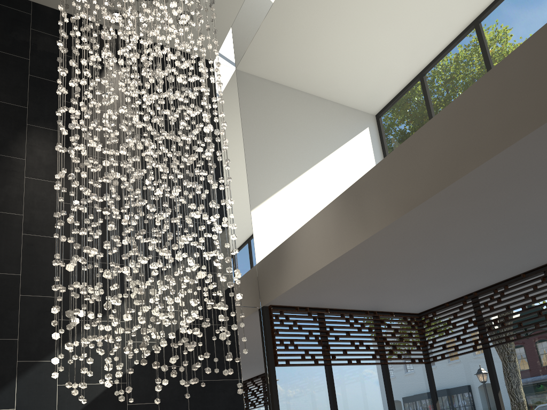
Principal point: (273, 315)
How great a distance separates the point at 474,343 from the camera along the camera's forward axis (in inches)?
209

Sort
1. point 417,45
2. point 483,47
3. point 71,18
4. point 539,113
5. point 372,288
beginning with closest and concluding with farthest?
point 539,113 → point 71,18 → point 372,288 → point 483,47 → point 417,45

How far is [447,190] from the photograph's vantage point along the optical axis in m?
2.90

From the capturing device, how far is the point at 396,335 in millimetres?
5793

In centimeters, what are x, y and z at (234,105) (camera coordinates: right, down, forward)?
(-47, -254, 559)

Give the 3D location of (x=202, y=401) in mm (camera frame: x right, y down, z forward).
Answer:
(-665, 804, 4325)

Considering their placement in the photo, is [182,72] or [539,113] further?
[182,72]

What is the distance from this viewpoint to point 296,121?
237 inches

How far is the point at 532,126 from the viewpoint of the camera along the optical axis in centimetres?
240

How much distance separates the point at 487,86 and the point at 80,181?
3506mm

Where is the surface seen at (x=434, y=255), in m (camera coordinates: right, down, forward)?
(1.39, -0.52, 3.99)

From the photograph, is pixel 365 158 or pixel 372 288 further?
pixel 365 158

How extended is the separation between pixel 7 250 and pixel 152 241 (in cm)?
194

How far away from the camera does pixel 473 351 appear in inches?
206

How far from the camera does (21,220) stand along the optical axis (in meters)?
3.99

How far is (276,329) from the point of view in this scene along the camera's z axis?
4.82 metres

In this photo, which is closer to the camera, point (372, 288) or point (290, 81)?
point (372, 288)

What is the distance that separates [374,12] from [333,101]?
141cm

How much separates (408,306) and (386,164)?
2.57 meters

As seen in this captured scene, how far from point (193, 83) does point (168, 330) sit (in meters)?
3.03

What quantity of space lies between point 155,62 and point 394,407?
479 cm

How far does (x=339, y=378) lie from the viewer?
517 centimetres

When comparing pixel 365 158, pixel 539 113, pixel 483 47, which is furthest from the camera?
pixel 365 158
